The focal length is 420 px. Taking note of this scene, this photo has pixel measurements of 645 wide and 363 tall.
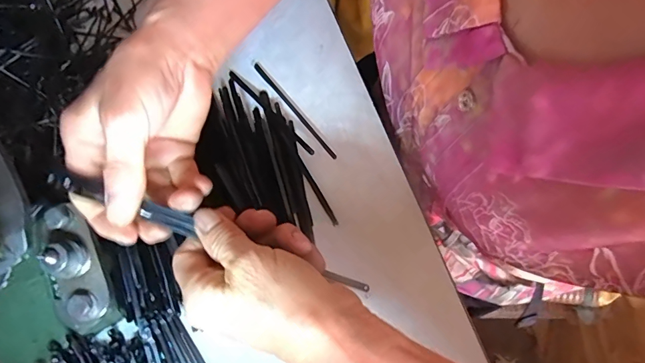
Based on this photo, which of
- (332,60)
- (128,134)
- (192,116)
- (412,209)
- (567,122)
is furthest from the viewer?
(332,60)

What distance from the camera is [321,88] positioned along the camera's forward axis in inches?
13.13

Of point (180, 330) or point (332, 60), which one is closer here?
point (180, 330)

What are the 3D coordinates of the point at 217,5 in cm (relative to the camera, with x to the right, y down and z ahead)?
(-6.3, -10.6, 26.1)

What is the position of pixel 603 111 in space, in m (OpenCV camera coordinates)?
(0.106, -0.026, 0.160)

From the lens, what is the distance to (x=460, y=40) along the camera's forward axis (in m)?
0.22

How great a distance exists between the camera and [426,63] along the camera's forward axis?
0.25 meters

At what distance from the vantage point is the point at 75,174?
0.783 ft

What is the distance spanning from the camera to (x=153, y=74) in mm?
229

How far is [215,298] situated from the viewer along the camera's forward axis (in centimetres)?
19.8

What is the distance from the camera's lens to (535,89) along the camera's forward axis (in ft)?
0.60

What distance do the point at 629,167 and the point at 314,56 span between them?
24.0 centimetres

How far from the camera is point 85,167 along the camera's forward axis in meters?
0.24

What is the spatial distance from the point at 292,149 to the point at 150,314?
0.502 feet

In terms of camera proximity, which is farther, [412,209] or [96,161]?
[412,209]

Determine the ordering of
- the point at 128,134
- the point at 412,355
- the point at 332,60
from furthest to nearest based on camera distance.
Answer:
the point at 332,60 → the point at 128,134 → the point at 412,355

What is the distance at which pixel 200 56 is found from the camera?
0.26 meters

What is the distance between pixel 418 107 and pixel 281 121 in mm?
111

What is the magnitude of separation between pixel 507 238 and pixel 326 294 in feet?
0.34

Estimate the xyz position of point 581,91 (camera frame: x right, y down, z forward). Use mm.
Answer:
(101, -35, 166)

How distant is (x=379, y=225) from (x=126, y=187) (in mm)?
169

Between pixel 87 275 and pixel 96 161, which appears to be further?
pixel 87 275

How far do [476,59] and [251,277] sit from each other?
0.503ft
